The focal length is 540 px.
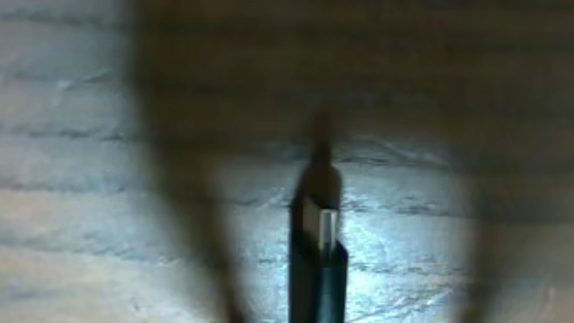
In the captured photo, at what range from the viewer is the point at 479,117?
2.93 inches

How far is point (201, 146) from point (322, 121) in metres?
0.017

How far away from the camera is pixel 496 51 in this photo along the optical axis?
0.070 meters

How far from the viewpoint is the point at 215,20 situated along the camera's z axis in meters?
0.070

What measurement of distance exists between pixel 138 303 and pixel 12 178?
2.9cm

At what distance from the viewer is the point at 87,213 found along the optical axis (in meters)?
0.085

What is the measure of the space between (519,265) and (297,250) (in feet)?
0.123

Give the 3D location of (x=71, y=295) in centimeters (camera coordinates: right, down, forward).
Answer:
(-3.6, 2.3, 9.4)

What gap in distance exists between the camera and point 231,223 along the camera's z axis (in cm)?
8.5

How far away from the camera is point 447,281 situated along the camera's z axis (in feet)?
0.293

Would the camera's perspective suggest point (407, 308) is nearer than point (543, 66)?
No

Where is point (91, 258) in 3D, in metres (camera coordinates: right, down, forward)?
(-0.031, 0.016, 0.089)

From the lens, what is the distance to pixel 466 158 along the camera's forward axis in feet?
0.255

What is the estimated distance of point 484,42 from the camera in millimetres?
69

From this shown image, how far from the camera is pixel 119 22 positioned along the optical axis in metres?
0.070

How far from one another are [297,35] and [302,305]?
0.045m

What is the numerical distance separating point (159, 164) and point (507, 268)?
58mm

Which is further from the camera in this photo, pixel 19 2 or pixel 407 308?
pixel 407 308

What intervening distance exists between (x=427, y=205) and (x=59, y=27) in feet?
0.183

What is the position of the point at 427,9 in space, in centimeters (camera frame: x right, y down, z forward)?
(1.8, -1.9, 6.8)
